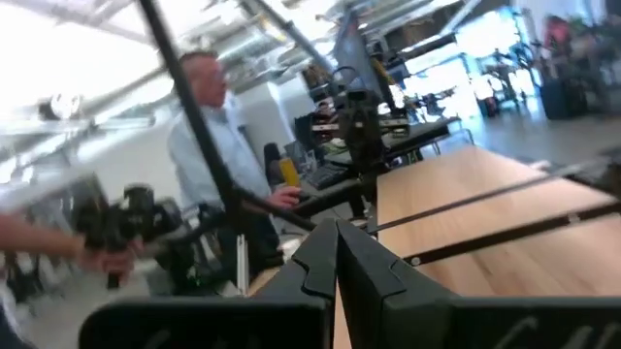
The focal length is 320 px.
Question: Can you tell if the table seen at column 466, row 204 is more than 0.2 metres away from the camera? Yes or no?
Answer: Yes

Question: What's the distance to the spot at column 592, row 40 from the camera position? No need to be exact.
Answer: Roughly 3.1 metres

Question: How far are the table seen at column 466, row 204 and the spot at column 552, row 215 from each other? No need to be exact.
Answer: Roughly 0.1 metres

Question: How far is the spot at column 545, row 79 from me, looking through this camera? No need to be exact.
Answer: Roughly 3.7 metres

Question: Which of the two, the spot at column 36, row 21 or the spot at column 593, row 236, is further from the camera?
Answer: The spot at column 36, row 21

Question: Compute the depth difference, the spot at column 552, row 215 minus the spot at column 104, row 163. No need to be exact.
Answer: Roughly -3.8 metres

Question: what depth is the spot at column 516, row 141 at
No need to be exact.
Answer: Roughly 3.7 metres

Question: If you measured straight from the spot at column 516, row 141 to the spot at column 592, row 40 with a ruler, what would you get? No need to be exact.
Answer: Roughly 1.2 metres

